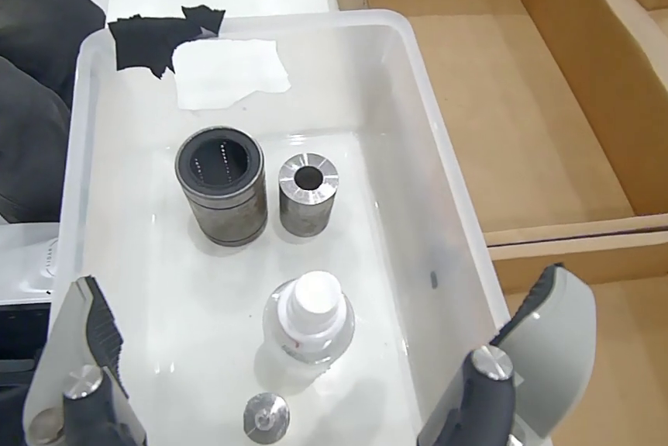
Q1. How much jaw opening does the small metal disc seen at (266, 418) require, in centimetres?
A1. 2.3 centimetres, roughly.

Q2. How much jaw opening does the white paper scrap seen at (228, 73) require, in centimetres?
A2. 4.6 centimetres, roughly.

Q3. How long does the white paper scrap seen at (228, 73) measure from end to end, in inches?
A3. It's about 2.8 inches long.

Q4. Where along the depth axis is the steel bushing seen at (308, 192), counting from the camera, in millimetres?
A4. Depth: 232 millimetres.

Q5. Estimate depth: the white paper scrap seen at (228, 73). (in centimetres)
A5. 24.7 centimetres, roughly.

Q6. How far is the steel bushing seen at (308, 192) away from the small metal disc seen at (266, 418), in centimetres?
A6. Around 13.1 centimetres, point to point.

